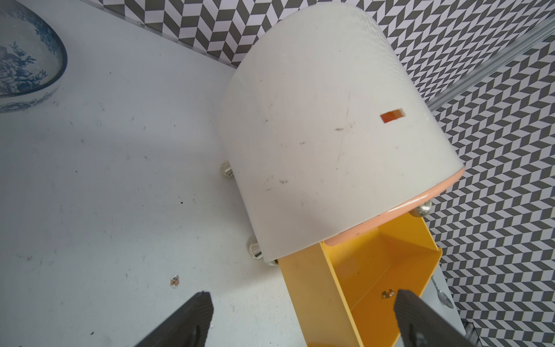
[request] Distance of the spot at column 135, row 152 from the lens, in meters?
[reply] The depth is 0.249 m.
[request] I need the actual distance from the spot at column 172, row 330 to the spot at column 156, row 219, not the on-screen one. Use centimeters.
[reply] About 21.2 cm, straight-line.
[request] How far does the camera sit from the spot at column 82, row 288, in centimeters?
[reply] About 18.3 cm.
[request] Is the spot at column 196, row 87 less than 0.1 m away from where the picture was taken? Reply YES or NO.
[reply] NO
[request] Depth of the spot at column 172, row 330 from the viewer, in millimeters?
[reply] The depth is 65 mm.
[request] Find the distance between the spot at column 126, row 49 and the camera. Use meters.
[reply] Somewhere near 0.292 m.
